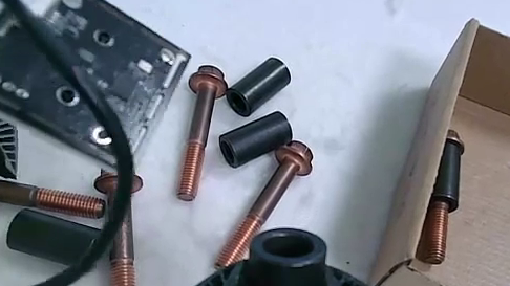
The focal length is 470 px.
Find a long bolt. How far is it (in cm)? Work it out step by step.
Position in the image: (294, 157)
Edge pixels: (216, 260), (306, 145)
Size in pixels = √((306 − 216)² + (260 − 145)²) = 146 px
Real size ≈ 7.3 cm
Distance = focal length × real size / size in pixels = 470 × 7.3 / 146 = 23.5 cm
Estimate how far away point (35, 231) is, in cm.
19.9
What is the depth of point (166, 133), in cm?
25.0
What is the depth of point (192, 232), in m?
0.226
